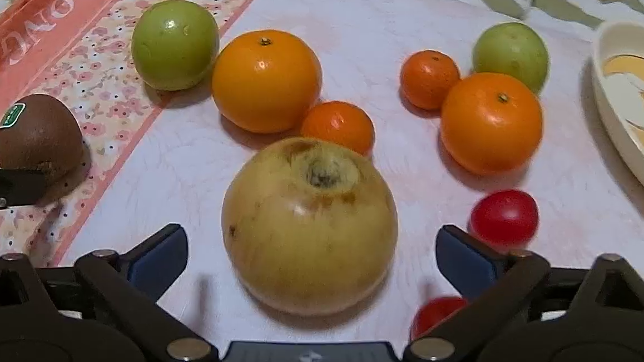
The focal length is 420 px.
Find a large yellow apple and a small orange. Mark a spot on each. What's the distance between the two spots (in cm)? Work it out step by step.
Large yellow apple: pixel (310, 229), depth ≈ 13.8 cm
Small orange: pixel (493, 118), depth ≈ 19.3 cm
Offset across the image ≈ 9.9 cm
Depth offset = 19.3 − 13.8 = 5.5 cm
Straight-line distance = √(offset across the image² + depth offset²) = √(9.9² + 5.5²) = 11.3 cm
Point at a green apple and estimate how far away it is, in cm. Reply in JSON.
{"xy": [174, 45], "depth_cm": 22.2}
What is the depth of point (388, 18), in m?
0.300
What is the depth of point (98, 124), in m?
0.235
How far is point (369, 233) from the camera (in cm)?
14.4
